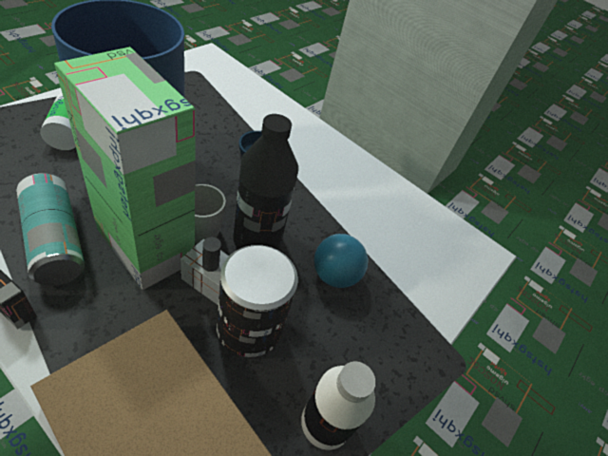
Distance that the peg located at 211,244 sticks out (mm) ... 38
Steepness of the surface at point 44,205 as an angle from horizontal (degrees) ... 4
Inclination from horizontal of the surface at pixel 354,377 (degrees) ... 0
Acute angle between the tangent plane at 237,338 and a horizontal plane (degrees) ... 90
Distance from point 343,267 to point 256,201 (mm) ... 126
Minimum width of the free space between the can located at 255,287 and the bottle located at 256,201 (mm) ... 63
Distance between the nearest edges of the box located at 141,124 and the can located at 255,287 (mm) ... 74
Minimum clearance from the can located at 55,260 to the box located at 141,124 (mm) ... 21
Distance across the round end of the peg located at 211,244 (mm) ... 19
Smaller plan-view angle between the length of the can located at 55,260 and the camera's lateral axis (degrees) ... 63
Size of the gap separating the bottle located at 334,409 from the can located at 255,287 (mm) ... 67
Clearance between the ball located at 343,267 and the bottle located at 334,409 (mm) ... 124
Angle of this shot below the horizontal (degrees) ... 48
